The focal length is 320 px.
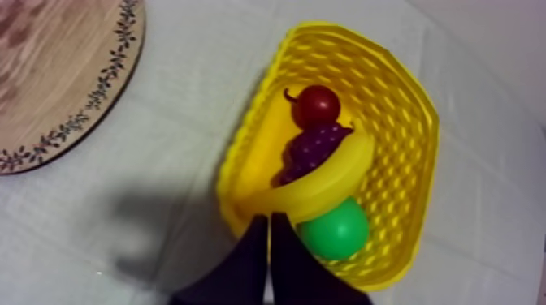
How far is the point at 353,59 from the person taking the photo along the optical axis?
299mm

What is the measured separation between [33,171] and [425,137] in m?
0.395

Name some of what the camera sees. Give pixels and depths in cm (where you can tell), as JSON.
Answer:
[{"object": "green fruit", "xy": [337, 229], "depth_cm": 27.1}, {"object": "small red fruit", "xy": [317, 106], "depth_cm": 30.9}, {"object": "banana", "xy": [325, 182]}, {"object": "grapes", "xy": [313, 149], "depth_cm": 29.0}]

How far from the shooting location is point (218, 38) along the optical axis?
0.335 m

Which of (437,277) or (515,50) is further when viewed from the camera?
(515,50)

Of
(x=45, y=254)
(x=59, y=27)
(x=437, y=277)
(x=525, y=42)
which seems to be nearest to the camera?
(x=45, y=254)

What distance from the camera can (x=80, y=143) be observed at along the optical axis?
261 millimetres

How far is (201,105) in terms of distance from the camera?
0.313 metres

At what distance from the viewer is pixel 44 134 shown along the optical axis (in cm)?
24.2

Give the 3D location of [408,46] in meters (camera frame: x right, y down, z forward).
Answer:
(0.194, -0.165, 0.437)

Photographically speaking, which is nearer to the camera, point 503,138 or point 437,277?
point 437,277

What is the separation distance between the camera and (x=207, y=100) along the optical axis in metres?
0.316

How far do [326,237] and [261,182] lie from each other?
0.084 metres

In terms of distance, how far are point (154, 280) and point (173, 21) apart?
275 millimetres

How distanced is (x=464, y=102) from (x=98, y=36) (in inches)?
20.92

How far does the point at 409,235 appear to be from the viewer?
0.850 feet

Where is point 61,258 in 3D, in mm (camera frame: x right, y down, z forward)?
(-207, 98, 231)

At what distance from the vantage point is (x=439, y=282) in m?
0.363
